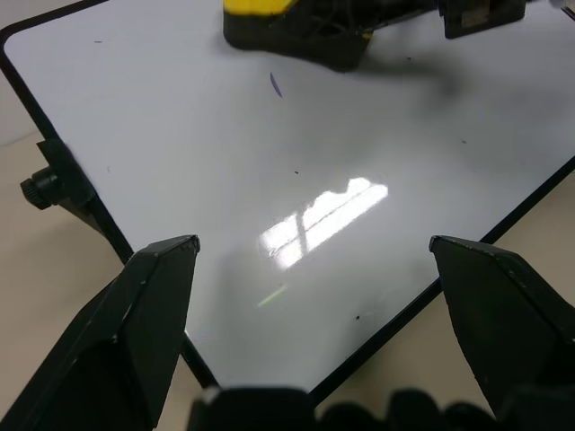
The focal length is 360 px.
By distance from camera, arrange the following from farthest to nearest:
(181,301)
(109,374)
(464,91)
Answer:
1. (464,91)
2. (181,301)
3. (109,374)

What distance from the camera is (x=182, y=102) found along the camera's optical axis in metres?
0.149

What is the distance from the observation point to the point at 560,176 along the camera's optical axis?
15.0 centimetres

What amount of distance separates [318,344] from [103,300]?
73mm

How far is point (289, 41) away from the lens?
0.518 ft

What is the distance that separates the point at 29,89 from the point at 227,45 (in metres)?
0.085

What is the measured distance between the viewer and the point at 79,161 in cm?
13.2

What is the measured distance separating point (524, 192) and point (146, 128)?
0.158m

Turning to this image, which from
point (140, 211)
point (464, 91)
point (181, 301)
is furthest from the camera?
point (464, 91)

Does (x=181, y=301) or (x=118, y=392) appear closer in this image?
(x=118, y=392)

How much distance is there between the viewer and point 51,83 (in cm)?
14.3

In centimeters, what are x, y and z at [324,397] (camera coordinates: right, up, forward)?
(1.2, -5.7, 11.1)

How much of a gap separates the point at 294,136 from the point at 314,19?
46mm

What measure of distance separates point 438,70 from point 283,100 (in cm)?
7.9

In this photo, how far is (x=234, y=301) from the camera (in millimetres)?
120

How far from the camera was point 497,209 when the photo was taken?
14.2cm

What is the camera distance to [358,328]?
119 mm

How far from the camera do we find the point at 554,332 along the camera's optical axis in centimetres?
6.0

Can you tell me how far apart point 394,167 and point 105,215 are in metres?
0.115

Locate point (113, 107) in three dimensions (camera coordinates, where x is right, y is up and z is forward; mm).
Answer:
(-71, 45, 143)

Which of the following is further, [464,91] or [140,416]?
[464,91]

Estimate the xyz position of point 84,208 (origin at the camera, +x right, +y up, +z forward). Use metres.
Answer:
(-0.073, 0.003, 0.126)

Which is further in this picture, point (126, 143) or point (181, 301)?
point (126, 143)
